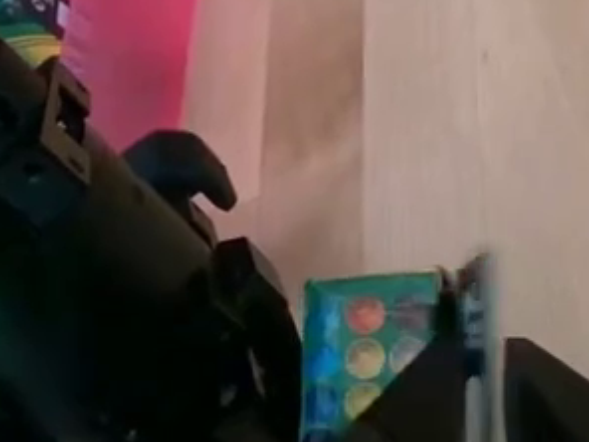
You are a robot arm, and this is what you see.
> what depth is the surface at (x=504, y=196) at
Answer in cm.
Estimated at 21 cm.
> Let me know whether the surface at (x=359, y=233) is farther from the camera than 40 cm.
no
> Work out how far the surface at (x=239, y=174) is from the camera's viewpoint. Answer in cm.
Estimated at 28 cm.
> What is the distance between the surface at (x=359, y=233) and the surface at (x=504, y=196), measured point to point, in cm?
About 6 cm.
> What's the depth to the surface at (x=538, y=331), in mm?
Close to 193 mm.
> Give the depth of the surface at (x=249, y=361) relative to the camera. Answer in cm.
The surface at (x=249, y=361) sits about 15 cm away.
